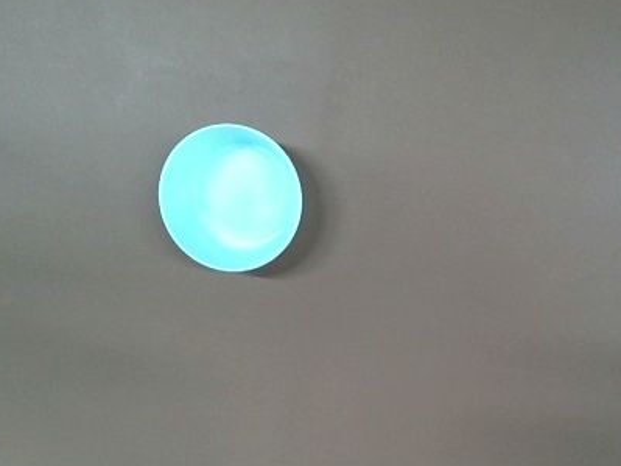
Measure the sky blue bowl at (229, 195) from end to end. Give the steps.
Actual size ≈ 12.2 cm
Opposite edges: (231, 123), (231, 271)
Apparent size = 271 - 123 = 148 px
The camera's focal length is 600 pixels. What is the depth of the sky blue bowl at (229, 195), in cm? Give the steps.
Depth = focal length × actual size / apparent size = 600 × 12.2 / 148 = 49.5 cm
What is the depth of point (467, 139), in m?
0.513
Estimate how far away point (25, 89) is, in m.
0.523
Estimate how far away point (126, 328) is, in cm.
56.2
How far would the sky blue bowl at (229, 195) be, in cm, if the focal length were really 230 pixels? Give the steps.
Depth = focal length × actual size / apparent size = 230 × 12.2 / 148 = 19.0 cm
